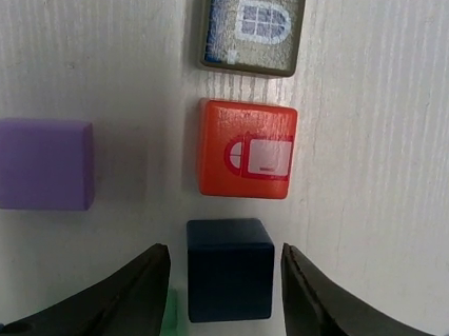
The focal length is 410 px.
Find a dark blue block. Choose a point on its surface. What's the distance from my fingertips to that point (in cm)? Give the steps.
Where the fingertips would meet: pixel (224, 255), depth ≈ 14.9 cm
Dark blue block: pixel (231, 251), depth ≈ 14.0 cm
Forward = object depth - fingertip depth = 14.0 - 14.9 = -0.9 cm
Right of the fingertips ≈ 0.3 cm
Down from the fingertips ≈ -0.2 cm
Straight-line distance = sqrt(forward^2 + right^2 + down^2) = sqrt((-0.9)^2 + 0.3^2 + (-0.2)^2) = 1.0 cm
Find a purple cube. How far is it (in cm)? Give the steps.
Position in the image: (43, 156)
Edges: (42, 119), (42, 209)
Size in the image = 209 - 119 = 90 px
Actual size ≈ 3.0 cm
Depth = focal length * actual size / size in the image = 410 * 3.0 / 90 = 13.7 cm
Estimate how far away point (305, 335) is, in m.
0.096
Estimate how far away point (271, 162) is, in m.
0.133
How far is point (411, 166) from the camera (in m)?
0.173
